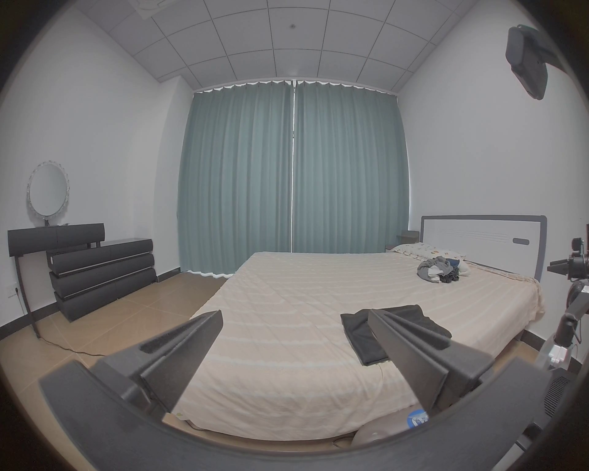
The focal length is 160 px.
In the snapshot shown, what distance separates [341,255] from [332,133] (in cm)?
160.6

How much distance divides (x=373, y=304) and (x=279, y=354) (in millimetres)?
432

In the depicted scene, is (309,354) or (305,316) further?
(305,316)

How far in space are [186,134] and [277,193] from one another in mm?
1755

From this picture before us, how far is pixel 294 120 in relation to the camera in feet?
6.146

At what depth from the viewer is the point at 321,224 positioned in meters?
2.020

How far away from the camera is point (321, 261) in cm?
136.5

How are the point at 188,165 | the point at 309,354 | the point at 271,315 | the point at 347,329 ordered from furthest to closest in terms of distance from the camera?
the point at 188,165 → the point at 271,315 → the point at 347,329 → the point at 309,354

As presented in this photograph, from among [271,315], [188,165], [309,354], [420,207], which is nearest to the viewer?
[309,354]

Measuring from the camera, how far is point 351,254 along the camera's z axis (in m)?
1.617

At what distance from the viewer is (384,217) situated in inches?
79.29

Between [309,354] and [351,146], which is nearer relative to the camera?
[309,354]

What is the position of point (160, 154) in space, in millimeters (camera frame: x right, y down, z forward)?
(-1682, -1021, 1499)

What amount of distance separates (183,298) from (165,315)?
0.342 m

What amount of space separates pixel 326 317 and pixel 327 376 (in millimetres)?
233

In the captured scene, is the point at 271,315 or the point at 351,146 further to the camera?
the point at 351,146

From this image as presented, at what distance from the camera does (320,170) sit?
194.7 cm

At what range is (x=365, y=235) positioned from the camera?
79.90 inches

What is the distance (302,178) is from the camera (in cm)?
195.7

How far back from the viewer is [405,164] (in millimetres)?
1915

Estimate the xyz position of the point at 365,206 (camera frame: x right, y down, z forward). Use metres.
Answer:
(0.951, -0.386, 1.993)

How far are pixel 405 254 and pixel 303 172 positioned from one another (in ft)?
5.050

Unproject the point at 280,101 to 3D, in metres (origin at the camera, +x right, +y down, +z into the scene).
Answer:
(-0.193, -1.906, 1.846)
